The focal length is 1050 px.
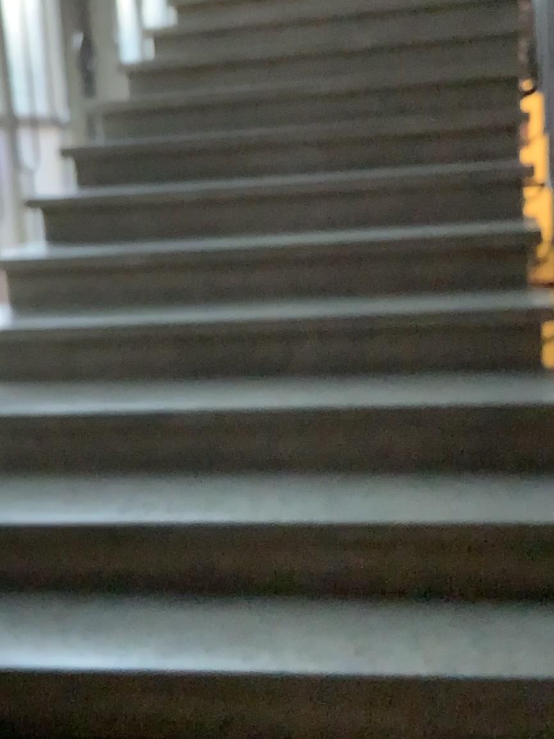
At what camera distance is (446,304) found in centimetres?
273

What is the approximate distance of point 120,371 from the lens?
8.99ft

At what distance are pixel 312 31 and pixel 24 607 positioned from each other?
2821 millimetres

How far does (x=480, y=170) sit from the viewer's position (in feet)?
10.3

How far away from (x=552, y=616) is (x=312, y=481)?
60 centimetres

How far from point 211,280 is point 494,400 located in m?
0.95

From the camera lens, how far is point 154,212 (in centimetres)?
330

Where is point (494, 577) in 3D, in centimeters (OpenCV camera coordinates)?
(42, 41, 210)

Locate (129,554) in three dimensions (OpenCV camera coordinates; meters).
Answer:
(-0.31, 0.39, 2.22)

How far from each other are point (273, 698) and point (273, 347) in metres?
1.03

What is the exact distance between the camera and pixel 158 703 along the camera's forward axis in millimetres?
1927

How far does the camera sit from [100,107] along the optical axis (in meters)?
4.06

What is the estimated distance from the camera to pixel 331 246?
3.02 meters

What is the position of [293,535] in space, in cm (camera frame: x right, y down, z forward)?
(3, 33, 214)

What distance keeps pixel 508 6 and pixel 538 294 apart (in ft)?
5.27

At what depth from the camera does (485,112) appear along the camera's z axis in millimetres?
3307

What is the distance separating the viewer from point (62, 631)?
80.1 inches
